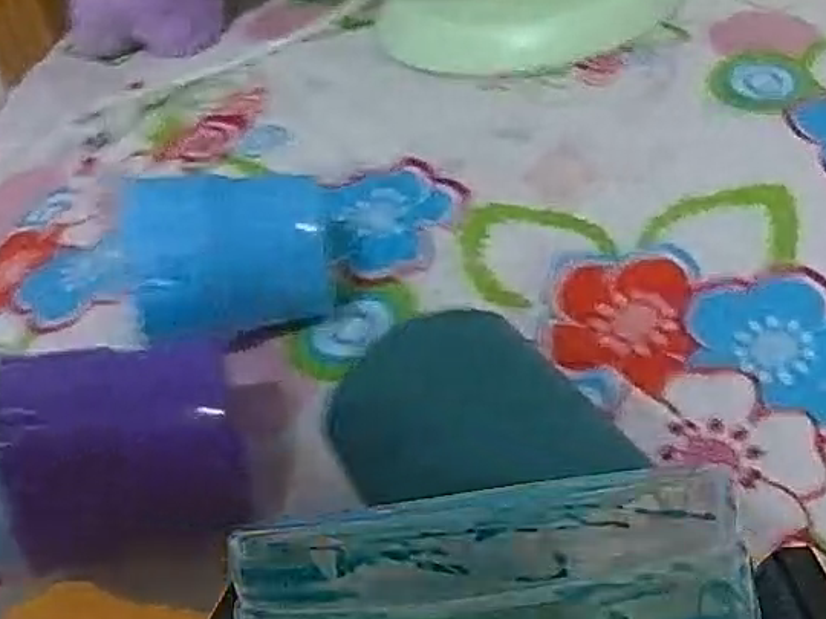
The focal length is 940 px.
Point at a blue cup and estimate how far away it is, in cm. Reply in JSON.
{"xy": [227, 257], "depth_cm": 30.6}
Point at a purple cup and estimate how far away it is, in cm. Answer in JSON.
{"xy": [117, 451], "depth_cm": 24.1}
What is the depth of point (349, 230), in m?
0.381
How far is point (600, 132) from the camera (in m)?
0.409
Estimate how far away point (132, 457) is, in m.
0.242
